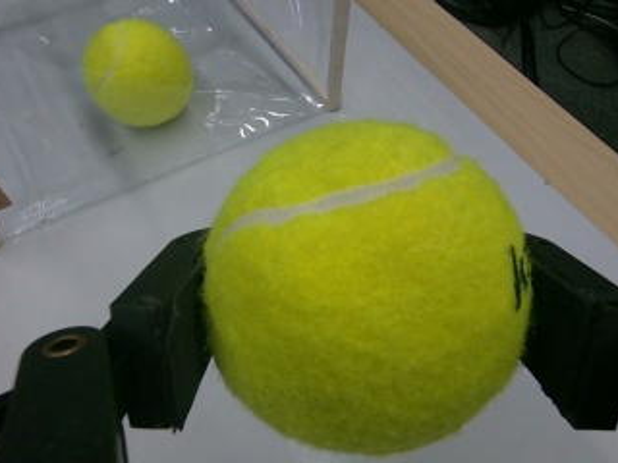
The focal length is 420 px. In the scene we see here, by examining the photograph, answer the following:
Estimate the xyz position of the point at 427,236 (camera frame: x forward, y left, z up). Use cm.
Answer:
(6.6, -1.9, -0.1)

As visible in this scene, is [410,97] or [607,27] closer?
[410,97]

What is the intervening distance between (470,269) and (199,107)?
288mm

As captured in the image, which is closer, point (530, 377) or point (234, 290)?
point (234, 290)

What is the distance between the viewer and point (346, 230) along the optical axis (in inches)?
2.61

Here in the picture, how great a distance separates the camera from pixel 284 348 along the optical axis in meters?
0.067

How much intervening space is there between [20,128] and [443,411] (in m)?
0.337

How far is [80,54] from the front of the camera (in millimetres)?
338

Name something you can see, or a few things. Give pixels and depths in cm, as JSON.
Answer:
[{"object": "wooden strip", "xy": [551, 143], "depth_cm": 33.7}, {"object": "yellow tennis ball", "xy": [367, 284], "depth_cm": 6.4}]

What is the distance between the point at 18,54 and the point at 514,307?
402 millimetres

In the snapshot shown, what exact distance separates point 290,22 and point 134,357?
0.359m

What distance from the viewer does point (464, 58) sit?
38.5 cm

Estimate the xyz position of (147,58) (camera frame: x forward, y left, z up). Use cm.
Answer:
(25.3, 9.6, 10.4)

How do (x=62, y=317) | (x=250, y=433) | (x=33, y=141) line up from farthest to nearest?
(x=33, y=141) > (x=62, y=317) > (x=250, y=433)

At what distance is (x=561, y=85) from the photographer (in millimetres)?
1286

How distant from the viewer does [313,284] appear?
0.213ft

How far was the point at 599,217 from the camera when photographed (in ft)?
0.993

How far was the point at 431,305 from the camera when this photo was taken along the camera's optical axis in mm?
64
